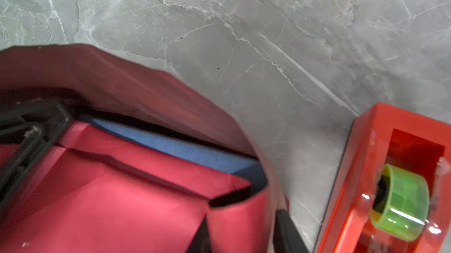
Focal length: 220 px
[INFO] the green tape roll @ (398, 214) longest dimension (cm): 4
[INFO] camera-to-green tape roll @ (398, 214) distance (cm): 13
